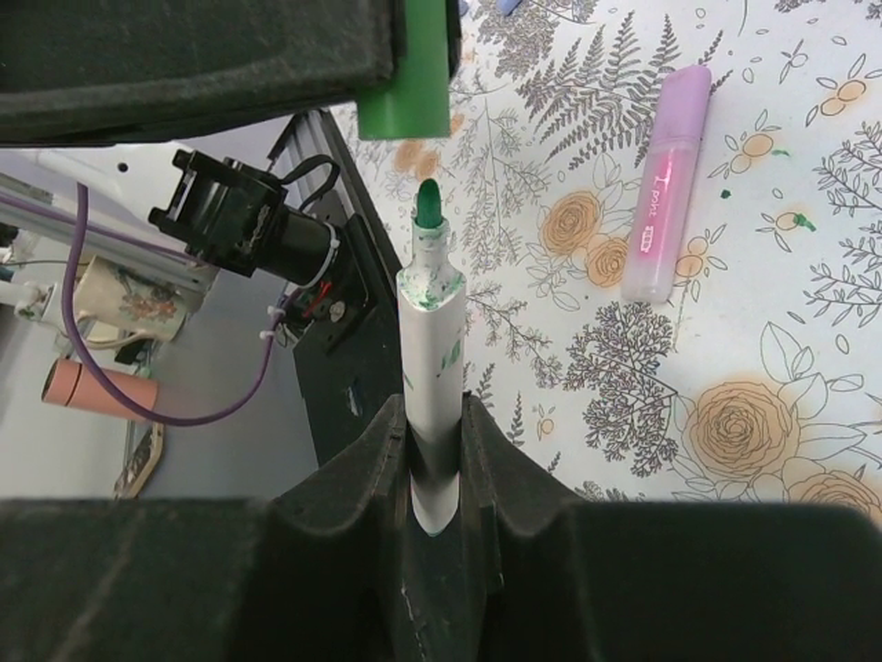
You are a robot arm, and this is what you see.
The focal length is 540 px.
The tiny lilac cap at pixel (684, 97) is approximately 23mm in width.
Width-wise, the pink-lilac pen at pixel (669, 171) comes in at 22mm.
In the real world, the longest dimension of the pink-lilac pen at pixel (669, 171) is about 117mm.
